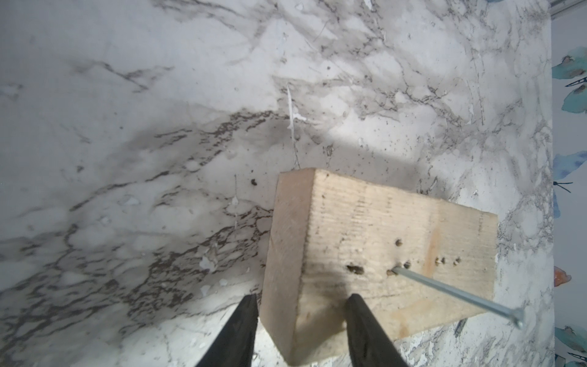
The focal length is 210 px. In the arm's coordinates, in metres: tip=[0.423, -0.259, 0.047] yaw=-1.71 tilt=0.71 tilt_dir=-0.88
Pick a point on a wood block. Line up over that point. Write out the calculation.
Wood block: at (349, 227)
Where the gripper would land: (296, 303)
Error right in the image ≈ 0.022 m
Error up in the image ≈ 0.032 m
Image right, in the arm's axes = (cos(yaw), sin(yaw)) = (cos(-1.71), sin(-1.71)) = (-0.139, -0.990)
Image up, in the arm's axes = (-sin(yaw), cos(yaw)) = (0.990, -0.139)
Move = error right × image right + error up × image up = 0.022 × (-0.139, -0.990) + 0.032 × (0.990, -0.139) = (0.029, -0.026) m
Goal = tip + move = (0.423, -0.259) + (0.029, -0.026) = (0.452, -0.285) m
Length of the move = √(0.029² + (-0.026)²) = 0.039 m
Lined up before moving (within 0.02 m)? 0.039 ≥ 0.02, so no
